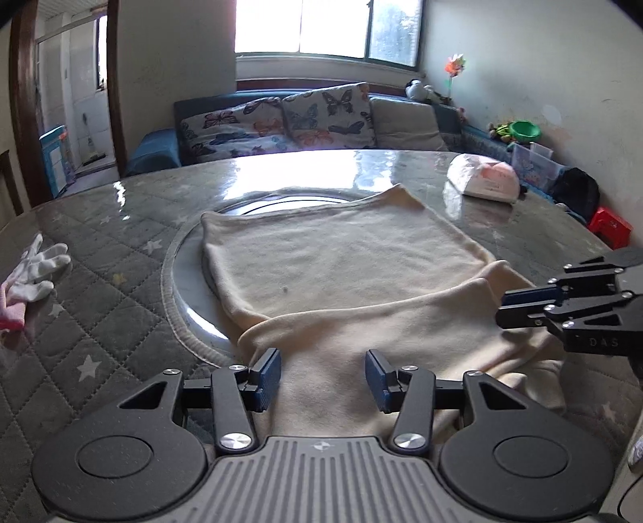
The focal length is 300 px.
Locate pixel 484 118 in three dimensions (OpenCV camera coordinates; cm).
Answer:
(145.7, -148.9, 211.0)

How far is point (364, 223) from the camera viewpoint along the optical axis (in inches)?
13.94

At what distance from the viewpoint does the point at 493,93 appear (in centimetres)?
191.1

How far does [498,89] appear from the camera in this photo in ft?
6.068

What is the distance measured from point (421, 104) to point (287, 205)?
2168mm

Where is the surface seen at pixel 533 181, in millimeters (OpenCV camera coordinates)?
(1512, -734, 1665)

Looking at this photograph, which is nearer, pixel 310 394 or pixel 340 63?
pixel 310 394

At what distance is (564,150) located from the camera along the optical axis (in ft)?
4.982

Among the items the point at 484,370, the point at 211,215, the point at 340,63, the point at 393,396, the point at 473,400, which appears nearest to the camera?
the point at 473,400

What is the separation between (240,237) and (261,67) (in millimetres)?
2437

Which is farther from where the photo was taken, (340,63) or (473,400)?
(340,63)

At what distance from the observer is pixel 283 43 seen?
2032 millimetres

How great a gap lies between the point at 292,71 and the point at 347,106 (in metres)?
0.855

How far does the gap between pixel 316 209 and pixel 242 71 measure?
2.348 meters

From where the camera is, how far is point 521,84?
1620 millimetres

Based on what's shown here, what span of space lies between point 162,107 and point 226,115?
1.520ft

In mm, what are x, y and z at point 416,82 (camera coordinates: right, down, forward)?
(785, -1702, 2025)

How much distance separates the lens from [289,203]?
0.385 meters

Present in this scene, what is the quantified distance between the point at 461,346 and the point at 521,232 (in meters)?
0.303

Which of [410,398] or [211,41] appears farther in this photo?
[211,41]

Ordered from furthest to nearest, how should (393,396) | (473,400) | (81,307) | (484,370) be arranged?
(81,307), (484,370), (393,396), (473,400)

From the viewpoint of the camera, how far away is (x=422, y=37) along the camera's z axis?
7.604ft

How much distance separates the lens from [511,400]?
0.225 feet
